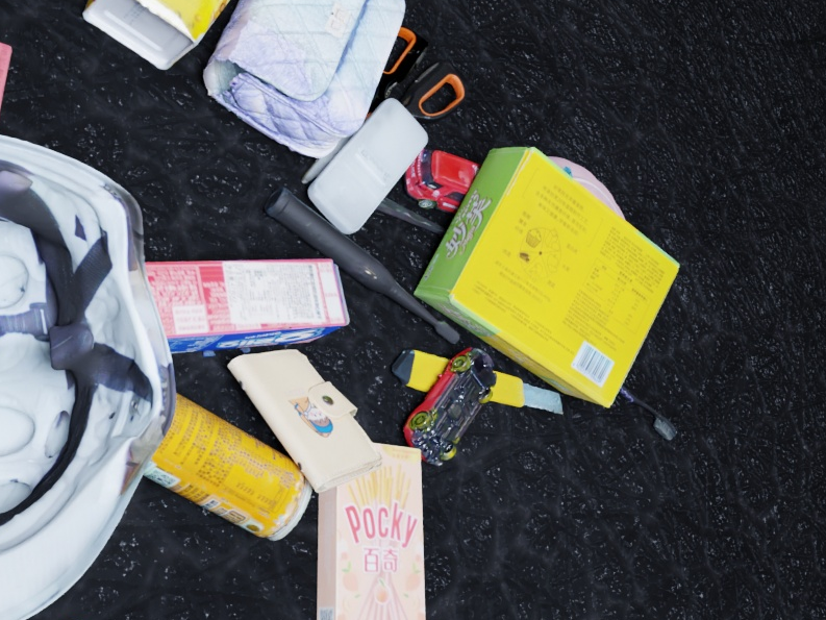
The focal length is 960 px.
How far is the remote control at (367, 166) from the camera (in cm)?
82.8
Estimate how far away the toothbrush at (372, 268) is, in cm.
81.1
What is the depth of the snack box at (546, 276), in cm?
87.3
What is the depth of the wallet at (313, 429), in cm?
70.5
